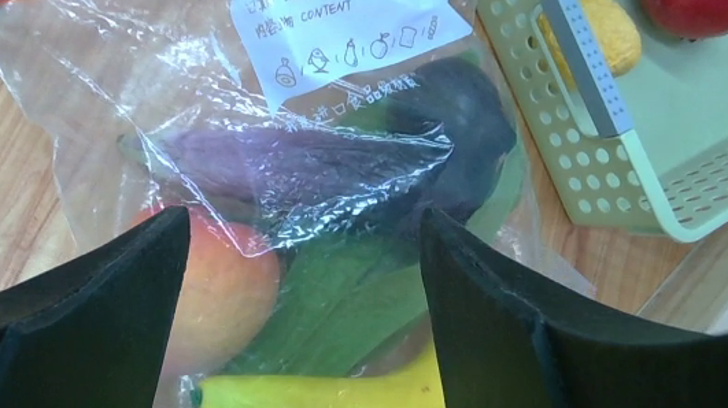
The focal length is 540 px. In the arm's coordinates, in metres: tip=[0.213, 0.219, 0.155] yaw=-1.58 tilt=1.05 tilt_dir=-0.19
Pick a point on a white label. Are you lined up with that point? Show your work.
White label: pixel (318, 22)
Going straight down, the gripper lands at: (250, 227)
Gap right in the picture ≈ 0.023 m
Gap up in the picture ≈ 0.087 m
Picture right, in the arm's axes = (cos(yaw), sin(yaw)) = (cos(-1.58), sin(-1.58)) = (-0.009, -1.000)
Picture up, in the arm's axes = (-sin(yaw), cos(yaw)) = (1.000, -0.009)
Move = gap right × picture right + gap up × picture up = 0.023 × (-0.009, -1.000) + 0.087 × (1.000, -0.009) = (0.087, -0.024) m
New position = tip + move = (0.213, 0.219) + (0.087, -0.024) = (0.300, 0.195) m
Length of the move = √(0.087² + (-0.024)²) = 0.090 m
Lined up (within 0.02 m)? 0.090 ≥ 0.02, so no
